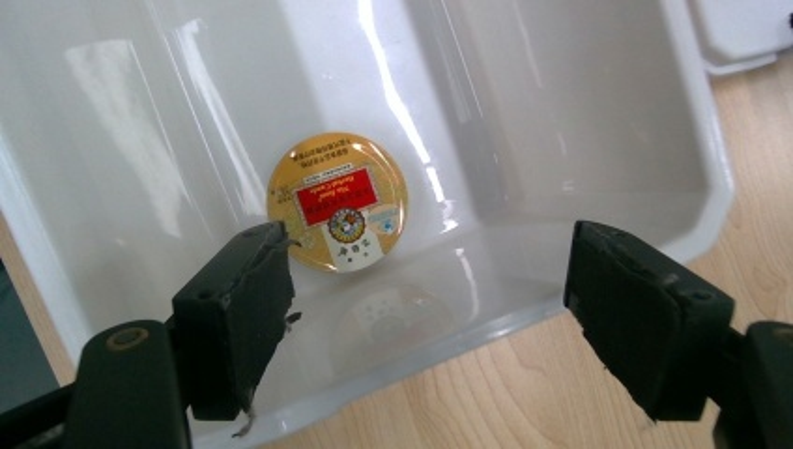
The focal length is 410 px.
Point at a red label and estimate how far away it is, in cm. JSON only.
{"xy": [348, 191], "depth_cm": 20.0}
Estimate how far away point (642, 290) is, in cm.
7.4
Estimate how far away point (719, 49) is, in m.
0.25
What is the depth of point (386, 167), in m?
0.20
